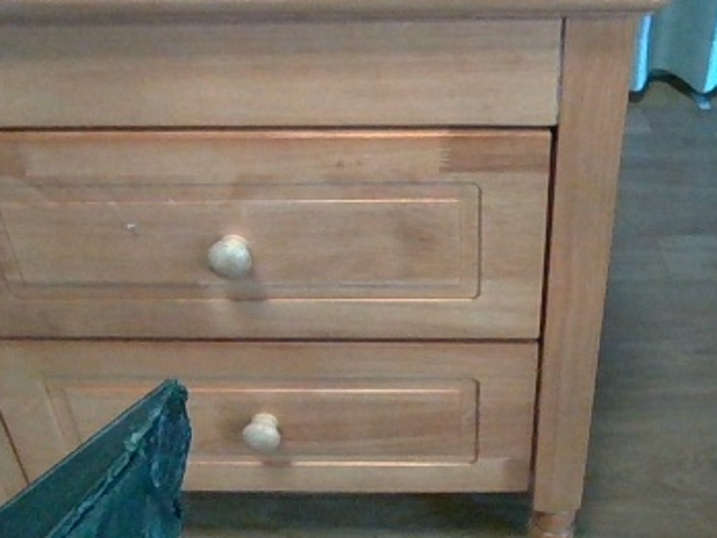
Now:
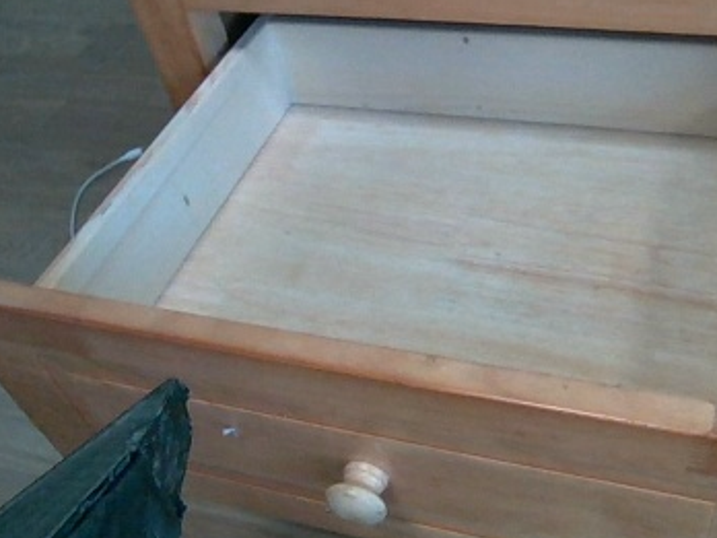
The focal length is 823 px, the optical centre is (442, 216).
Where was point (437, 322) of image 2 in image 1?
hidden
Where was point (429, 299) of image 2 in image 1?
hidden
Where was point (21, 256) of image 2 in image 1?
out of view
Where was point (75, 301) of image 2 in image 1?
out of view
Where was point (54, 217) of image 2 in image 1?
out of view
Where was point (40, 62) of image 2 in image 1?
out of view
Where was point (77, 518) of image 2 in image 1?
on the gripper
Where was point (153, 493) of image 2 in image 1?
on the gripper
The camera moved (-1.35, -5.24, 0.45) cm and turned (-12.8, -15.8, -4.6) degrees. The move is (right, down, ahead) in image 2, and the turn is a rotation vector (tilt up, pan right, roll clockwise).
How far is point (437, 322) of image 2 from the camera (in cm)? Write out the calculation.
Match in image 1: hidden, so can't triangulate
Depth: about 43.0 cm
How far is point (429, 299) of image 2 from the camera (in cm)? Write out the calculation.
Match in image 1: hidden, so can't triangulate
Depth: about 44.2 cm
